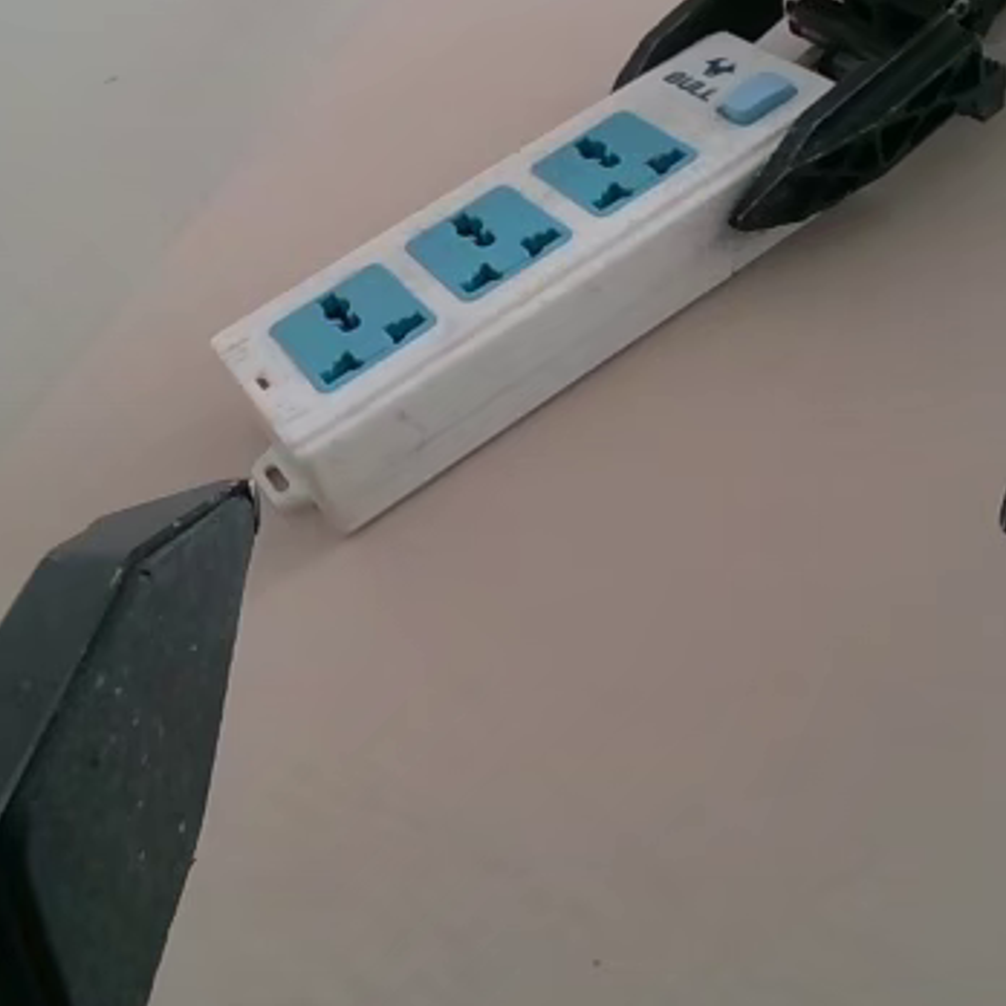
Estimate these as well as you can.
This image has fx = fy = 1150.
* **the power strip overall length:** 17.2 cm.
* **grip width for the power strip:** 6.2 cm.
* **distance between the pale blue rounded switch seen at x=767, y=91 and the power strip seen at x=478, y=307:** 10.1 cm.
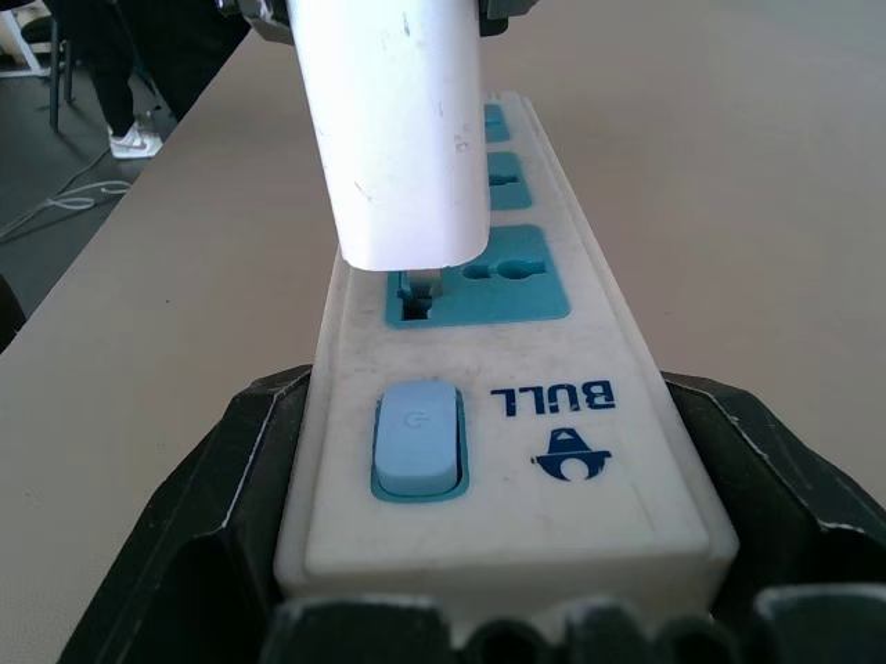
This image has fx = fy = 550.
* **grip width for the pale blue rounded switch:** 1.1 cm.
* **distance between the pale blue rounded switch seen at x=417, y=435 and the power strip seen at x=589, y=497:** 2.3 cm.
